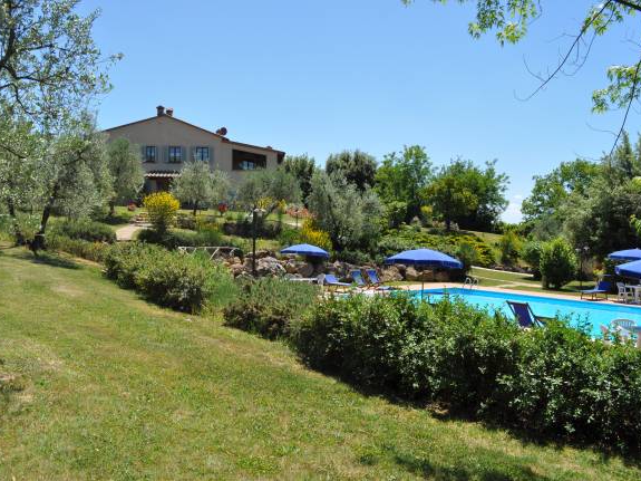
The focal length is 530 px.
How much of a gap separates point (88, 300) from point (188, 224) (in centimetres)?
2149

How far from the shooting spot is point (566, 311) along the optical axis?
62.1ft

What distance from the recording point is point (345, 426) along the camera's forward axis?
5.73 metres

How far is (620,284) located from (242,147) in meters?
37.0

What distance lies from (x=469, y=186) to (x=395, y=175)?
28.6 ft

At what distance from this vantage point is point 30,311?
10.4 meters

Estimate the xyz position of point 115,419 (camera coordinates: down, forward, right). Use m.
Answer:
(1.83, 5.37, -2.11)

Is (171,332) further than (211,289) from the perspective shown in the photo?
No

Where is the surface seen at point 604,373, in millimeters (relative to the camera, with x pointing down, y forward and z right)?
(1467, 5868, 3144)

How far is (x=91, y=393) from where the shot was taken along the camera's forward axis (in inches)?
239

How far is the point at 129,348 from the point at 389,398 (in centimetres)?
416

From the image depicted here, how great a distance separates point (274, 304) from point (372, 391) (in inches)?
155

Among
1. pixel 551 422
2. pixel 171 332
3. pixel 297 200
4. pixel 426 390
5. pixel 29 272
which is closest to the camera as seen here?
pixel 551 422

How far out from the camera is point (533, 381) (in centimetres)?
606

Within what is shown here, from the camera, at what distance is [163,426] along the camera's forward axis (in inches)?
208

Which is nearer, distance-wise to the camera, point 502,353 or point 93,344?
point 502,353

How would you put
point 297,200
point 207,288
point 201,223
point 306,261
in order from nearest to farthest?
point 207,288, point 306,261, point 201,223, point 297,200

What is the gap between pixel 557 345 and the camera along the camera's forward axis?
20.7 ft

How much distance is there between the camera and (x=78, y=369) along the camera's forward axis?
6.90m

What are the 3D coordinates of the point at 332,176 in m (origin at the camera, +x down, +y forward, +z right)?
(-3.85, 31.95, 0.74)

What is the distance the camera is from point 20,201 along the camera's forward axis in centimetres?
817

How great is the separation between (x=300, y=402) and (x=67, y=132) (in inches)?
215

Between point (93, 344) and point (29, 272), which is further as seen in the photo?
point (29, 272)
